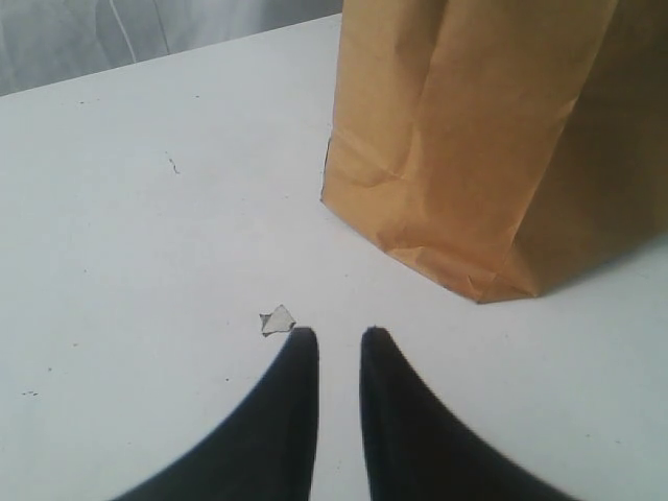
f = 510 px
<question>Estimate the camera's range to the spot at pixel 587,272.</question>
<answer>It's roughly 32cm from the lens.</answer>
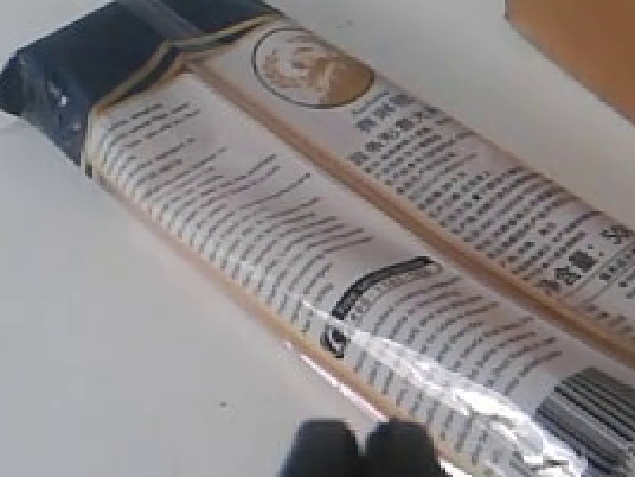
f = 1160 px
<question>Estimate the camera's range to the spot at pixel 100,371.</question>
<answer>It's roughly 31cm from the lens.</answer>
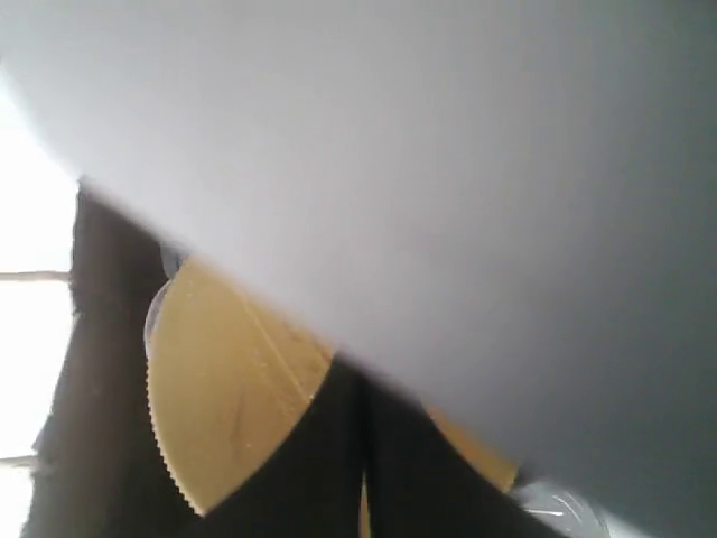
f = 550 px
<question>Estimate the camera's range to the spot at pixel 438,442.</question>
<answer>It's roughly 8cm from the lens.</answer>
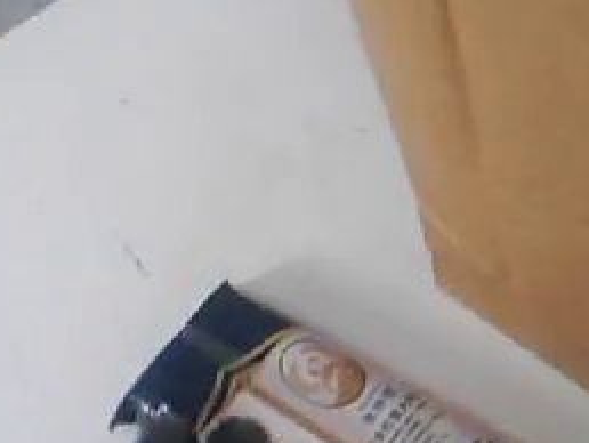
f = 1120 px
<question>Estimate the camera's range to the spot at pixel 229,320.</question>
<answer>It's roughly 55cm from the lens.</answer>
